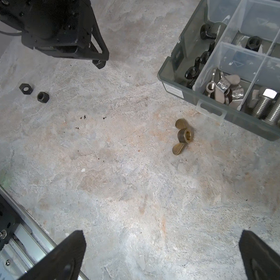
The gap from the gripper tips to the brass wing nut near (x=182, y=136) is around 0.175m.
